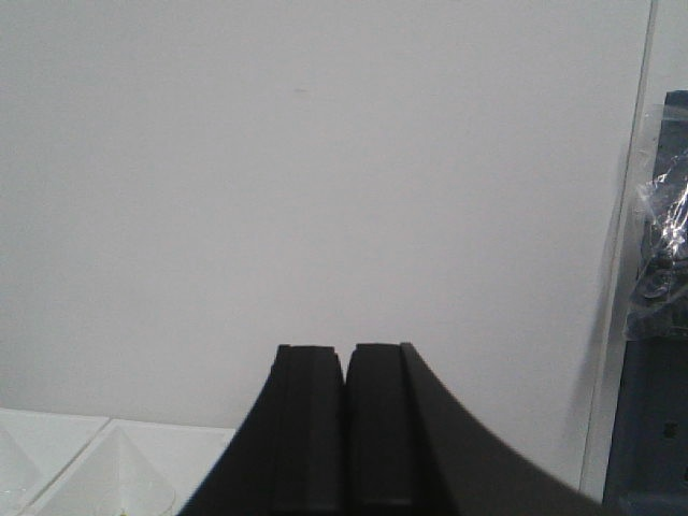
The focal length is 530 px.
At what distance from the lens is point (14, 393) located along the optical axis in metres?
0.733

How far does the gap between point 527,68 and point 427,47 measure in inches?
4.71

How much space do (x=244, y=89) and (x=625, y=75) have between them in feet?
1.472

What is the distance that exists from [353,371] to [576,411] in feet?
2.254

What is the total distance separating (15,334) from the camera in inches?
28.33

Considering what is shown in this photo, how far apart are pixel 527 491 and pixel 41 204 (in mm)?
753

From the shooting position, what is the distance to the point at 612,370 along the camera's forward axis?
2.182ft

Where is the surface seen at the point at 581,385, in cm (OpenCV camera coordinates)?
(29.7, 18.1, 68.5)

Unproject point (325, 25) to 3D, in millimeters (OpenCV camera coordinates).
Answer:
(-25, -259, 639)

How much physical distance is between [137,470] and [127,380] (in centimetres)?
12.0

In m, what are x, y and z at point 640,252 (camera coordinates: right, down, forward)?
(0.331, 0.010, 0.608)

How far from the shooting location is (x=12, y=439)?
2.204ft

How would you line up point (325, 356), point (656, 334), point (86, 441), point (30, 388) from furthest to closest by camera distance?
point (30, 388) → point (86, 441) → point (656, 334) → point (325, 356)

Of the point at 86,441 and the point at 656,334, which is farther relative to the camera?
the point at 86,441

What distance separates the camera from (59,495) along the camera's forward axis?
545mm

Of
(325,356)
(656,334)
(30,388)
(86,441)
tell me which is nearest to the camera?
(325,356)

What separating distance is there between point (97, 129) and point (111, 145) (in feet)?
0.084

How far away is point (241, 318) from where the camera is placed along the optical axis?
0.700 m

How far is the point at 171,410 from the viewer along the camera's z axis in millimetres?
726

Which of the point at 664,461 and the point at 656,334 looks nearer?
the point at 656,334

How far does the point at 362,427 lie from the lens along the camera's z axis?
0.277ft

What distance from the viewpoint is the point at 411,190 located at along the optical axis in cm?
66.3

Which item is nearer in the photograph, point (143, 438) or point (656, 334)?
point (656, 334)
